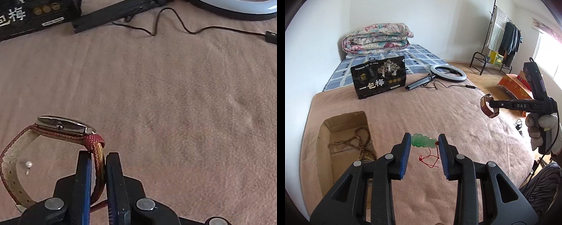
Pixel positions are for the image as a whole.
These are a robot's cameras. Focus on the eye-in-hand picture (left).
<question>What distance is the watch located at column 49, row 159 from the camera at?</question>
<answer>294 millimetres.</answer>
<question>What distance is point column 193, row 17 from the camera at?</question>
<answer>413 millimetres.</answer>
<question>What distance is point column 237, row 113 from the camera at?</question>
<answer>302 millimetres.</answer>
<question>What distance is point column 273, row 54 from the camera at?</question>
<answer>348 millimetres.</answer>
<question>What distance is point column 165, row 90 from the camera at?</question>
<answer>335 millimetres.</answer>
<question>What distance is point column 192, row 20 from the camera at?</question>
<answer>406 millimetres.</answer>
